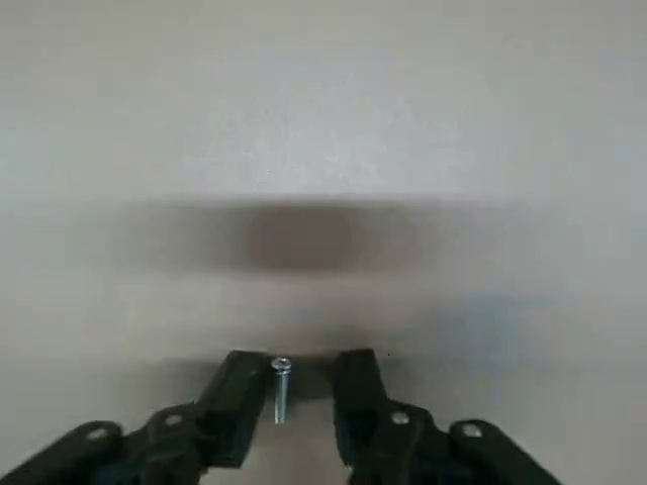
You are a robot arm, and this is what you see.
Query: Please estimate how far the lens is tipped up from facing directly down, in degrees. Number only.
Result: 6
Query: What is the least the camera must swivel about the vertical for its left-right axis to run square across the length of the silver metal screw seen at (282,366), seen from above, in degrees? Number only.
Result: 6
